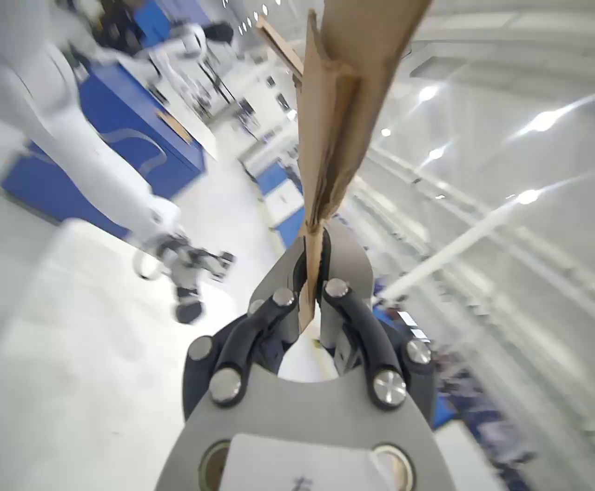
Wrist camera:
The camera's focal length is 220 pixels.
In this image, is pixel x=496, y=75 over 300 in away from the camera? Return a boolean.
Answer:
false
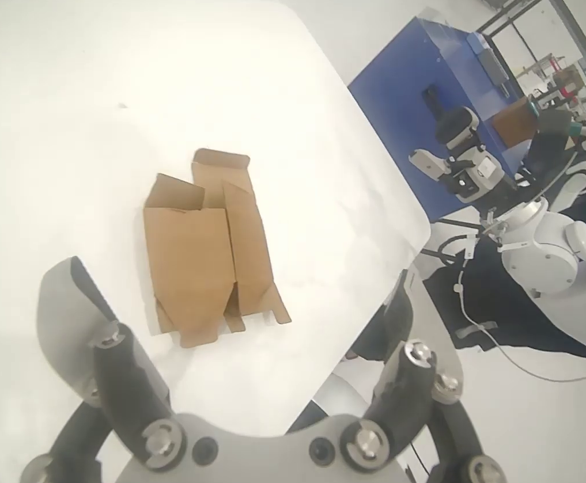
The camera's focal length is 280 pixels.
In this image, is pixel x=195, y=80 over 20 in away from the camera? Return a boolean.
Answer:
false
